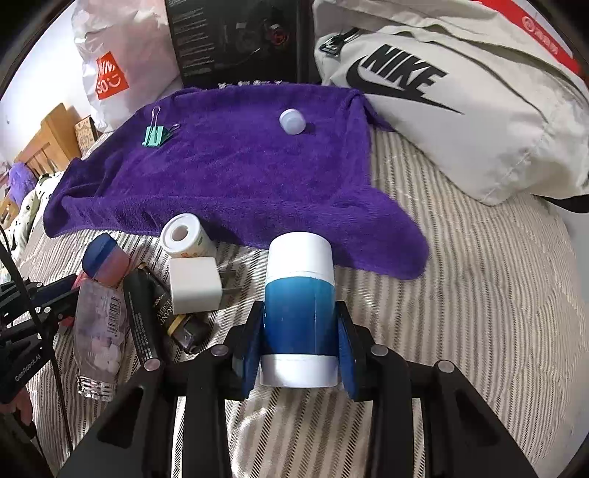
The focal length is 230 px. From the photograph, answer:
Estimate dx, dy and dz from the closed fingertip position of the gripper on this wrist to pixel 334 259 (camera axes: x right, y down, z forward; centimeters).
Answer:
(2.0, -3.1, 0.8)

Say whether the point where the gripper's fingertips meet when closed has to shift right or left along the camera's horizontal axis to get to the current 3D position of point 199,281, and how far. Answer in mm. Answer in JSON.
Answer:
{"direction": "left", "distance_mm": 54}

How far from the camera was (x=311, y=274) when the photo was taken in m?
0.100

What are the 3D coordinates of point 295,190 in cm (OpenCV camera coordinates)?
(-0.4, -4.6, 17.2)

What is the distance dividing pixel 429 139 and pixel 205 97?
0.928ft

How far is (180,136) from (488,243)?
354mm

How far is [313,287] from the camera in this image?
0.317 feet

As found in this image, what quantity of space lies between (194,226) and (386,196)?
0.112m

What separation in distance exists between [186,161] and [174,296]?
15.8 centimetres

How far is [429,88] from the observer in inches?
5.52

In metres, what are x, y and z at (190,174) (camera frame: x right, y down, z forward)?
(-0.104, -0.072, 0.189)

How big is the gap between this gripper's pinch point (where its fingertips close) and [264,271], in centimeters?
3.5

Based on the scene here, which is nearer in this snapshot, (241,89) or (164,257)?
(164,257)

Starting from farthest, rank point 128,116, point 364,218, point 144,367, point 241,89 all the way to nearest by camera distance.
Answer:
point 128,116, point 241,89, point 364,218, point 144,367

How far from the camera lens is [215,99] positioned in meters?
0.241

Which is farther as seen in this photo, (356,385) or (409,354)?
(409,354)

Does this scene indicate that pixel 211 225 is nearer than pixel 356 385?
No

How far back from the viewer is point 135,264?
0.481 ft

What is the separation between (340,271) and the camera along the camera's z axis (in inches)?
5.52

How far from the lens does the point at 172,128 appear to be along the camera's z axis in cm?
24.6

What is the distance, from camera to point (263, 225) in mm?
128

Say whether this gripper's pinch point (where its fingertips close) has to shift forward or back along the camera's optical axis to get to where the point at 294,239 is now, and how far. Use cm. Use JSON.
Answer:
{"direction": "back", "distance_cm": 1.9}

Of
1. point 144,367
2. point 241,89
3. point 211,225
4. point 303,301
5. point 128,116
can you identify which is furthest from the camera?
point 128,116

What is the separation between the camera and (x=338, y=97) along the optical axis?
219 millimetres

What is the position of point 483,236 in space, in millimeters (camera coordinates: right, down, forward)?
(164, -12, 153)

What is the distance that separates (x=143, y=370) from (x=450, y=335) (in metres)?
0.163

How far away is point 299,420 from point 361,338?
2.50 inches
